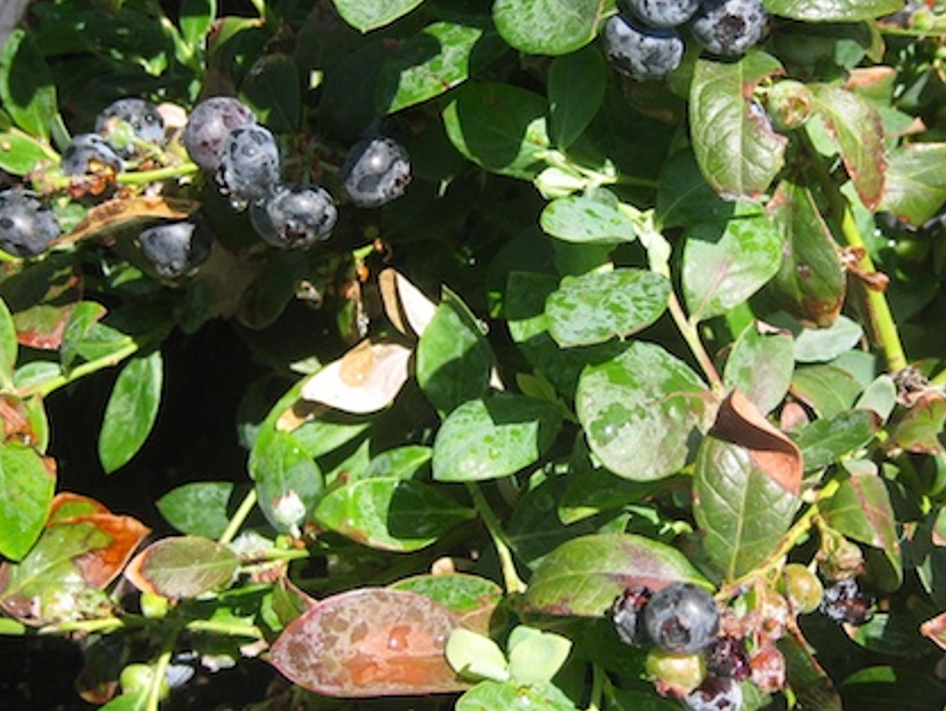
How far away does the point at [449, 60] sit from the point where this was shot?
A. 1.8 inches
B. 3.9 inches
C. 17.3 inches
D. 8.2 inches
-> C
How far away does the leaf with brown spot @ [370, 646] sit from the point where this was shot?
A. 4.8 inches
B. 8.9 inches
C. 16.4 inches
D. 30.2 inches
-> C
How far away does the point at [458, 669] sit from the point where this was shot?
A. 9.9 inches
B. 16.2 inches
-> B
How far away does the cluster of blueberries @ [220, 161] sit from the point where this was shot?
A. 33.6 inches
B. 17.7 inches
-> B
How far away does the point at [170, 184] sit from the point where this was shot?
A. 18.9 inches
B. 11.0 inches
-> A
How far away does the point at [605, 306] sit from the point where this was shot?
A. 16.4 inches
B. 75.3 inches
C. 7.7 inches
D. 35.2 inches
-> A
